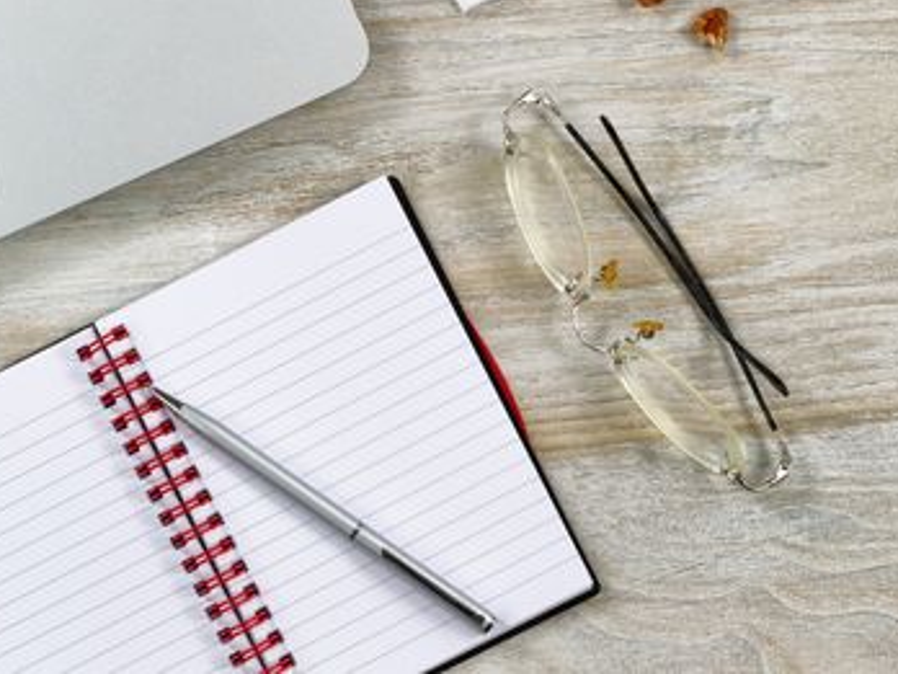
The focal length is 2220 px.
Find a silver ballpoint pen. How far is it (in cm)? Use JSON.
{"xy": [323, 507], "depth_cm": 68.3}
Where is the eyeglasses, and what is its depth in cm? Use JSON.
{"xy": [607, 303], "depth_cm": 70.1}
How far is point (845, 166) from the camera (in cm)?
70.1
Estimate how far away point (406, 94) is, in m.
0.699
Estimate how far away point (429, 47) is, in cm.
69.8
